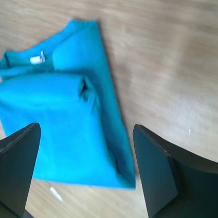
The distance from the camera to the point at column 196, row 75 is 0.20 m.
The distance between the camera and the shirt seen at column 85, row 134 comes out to 0.24 m.
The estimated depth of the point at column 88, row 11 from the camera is 0.23 m.
